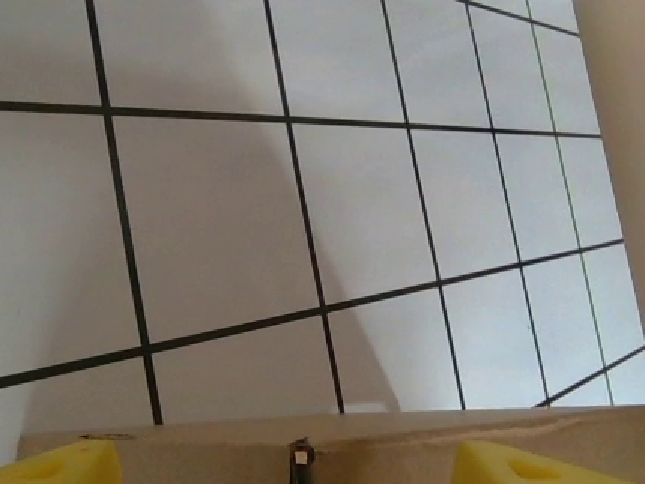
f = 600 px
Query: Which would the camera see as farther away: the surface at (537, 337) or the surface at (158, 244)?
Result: The surface at (537, 337)
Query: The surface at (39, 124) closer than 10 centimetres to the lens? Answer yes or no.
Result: No
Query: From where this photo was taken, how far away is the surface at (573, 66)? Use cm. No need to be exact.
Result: Roughly 57 centimetres
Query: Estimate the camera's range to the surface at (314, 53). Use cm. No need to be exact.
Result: Roughly 33 centimetres
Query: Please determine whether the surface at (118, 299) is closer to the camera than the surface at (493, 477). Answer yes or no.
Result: No
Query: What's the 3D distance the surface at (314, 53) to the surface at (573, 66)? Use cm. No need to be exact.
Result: Roughly 34 centimetres
